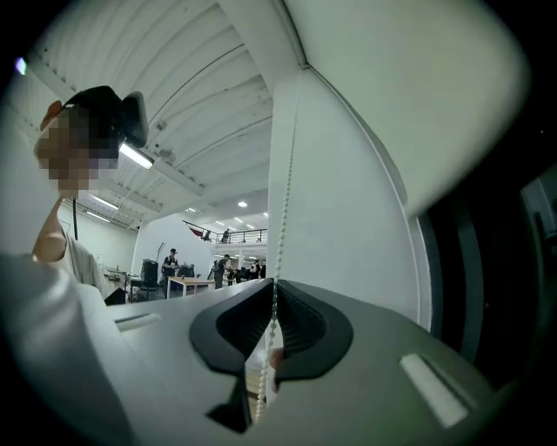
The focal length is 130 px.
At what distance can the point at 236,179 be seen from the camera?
189.2 cm

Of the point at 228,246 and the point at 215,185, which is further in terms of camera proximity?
the point at 228,246

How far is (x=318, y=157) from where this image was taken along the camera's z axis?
0.22 metres

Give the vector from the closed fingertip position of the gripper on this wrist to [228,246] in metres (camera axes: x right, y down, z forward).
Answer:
(-1.694, 0.859, 4.166)

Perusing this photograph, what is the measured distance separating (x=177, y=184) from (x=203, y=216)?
2.33 m

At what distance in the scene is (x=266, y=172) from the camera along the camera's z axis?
1.75 metres

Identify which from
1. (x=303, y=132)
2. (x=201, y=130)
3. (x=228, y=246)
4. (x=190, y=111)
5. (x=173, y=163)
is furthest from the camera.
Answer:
(x=228, y=246)

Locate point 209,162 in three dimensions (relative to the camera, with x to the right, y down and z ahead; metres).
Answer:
(-0.940, -0.787, 1.587)

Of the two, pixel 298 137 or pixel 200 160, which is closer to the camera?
pixel 298 137

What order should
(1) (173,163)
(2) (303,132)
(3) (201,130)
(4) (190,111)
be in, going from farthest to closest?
(1) (173,163), (3) (201,130), (4) (190,111), (2) (303,132)

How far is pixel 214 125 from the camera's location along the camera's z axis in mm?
1103

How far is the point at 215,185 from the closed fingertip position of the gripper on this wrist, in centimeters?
224.7

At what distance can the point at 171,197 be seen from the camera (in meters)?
2.28

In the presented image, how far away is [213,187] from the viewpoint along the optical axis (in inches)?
79.17

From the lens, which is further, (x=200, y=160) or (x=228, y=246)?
(x=228, y=246)

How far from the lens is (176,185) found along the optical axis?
6.088ft

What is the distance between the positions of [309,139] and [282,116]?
146mm

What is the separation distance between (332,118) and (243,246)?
4437mm

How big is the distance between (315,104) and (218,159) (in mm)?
1632

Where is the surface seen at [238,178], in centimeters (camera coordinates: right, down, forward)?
(-59.3, -63.3, 188.0)

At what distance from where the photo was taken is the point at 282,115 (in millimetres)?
308

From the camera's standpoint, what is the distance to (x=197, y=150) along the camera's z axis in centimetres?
137.2

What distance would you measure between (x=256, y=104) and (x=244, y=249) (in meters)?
4.05

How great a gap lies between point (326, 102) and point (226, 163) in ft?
5.45

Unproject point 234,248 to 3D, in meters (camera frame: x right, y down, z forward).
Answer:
(-1.491, 0.970, 4.294)

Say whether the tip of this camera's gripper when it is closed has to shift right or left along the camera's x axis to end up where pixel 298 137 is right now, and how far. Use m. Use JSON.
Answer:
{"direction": "right", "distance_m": 0.052}

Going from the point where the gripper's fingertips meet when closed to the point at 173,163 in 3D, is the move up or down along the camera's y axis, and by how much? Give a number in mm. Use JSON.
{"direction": "up", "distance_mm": 871}
